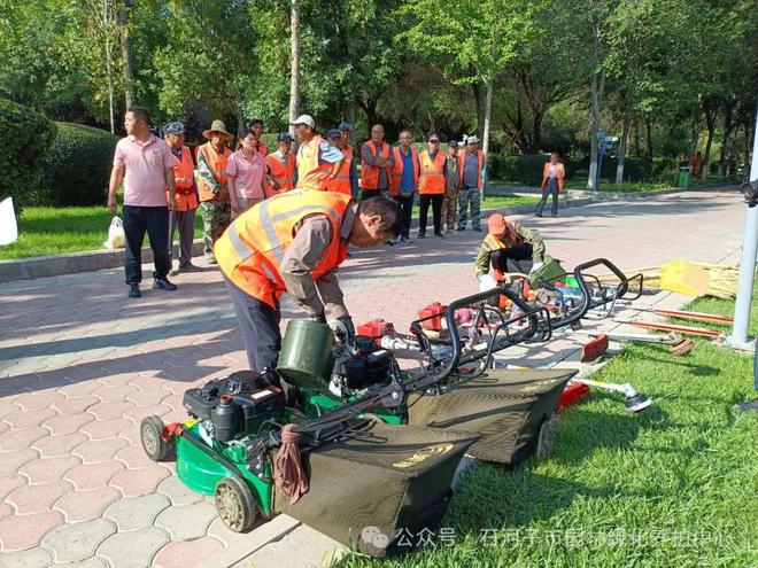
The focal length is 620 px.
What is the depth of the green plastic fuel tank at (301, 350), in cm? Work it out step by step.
Endpoints: (306, 318), (306, 388)
Actual size: about 32.3 cm
Size in pixels = 388 - 318 = 70 px
Distance from the camera = focal length * actual size / size in pixels = 620 * 32.3 / 70 = 286.1 cm
